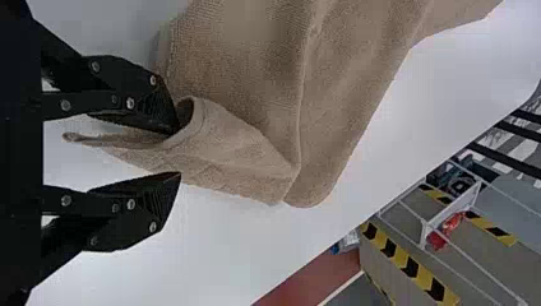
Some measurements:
which nearer the point at (397, 222) or the towel at pixel (248, 153) ... The towel at pixel (248, 153)
distance camera to the point at (129, 45) ... 0.2 m
Distance (the point at (324, 287), the towel at pixel (248, 153)) ... 2.6 m
sensor-to-point at (324, 287) distance ... 2.5 m
